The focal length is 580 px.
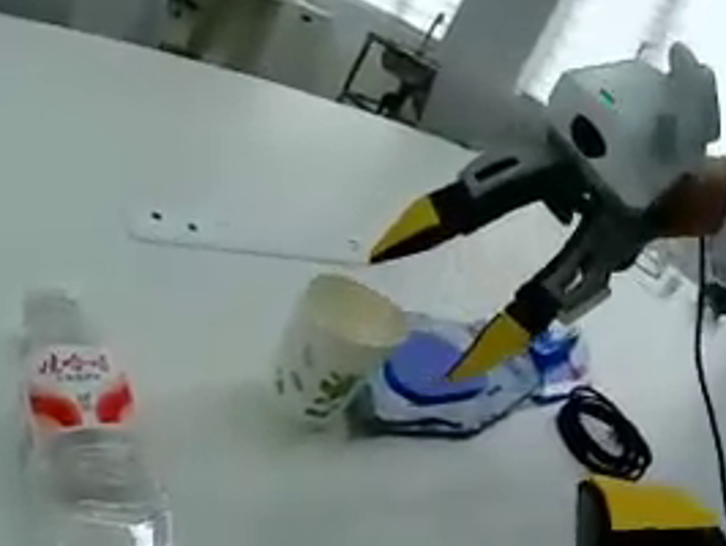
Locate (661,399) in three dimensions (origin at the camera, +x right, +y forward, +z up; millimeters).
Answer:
(425, 721, -180)

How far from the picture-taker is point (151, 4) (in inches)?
41.59

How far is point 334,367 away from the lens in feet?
1.067

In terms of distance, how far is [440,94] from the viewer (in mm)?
3311

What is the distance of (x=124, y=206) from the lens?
0.463 meters

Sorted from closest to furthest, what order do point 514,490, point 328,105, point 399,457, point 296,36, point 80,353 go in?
point 80,353, point 399,457, point 514,490, point 328,105, point 296,36

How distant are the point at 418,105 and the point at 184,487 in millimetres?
3180

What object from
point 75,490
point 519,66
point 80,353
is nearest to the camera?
point 75,490

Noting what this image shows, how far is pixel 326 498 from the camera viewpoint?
0.318 meters

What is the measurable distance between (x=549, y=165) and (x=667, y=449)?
48.1 cm

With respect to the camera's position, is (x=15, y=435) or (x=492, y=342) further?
(x=492, y=342)

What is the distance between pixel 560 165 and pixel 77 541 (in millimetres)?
298

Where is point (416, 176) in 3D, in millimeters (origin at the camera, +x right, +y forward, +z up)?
(95, 1002, 169)

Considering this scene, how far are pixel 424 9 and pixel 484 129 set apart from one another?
1.052 m

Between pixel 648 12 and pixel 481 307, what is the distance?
2486 millimetres

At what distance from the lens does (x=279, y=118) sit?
89.3 centimetres

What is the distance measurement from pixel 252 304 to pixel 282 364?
11.0 cm

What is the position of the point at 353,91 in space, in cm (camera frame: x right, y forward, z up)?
(-4.3, 351.3, 114.0)

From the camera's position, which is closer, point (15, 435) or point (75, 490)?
point (75, 490)

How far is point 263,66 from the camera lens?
337.1cm

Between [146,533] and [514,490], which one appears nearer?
[146,533]

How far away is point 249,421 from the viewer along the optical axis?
33.9 cm

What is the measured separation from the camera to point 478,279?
73.0cm
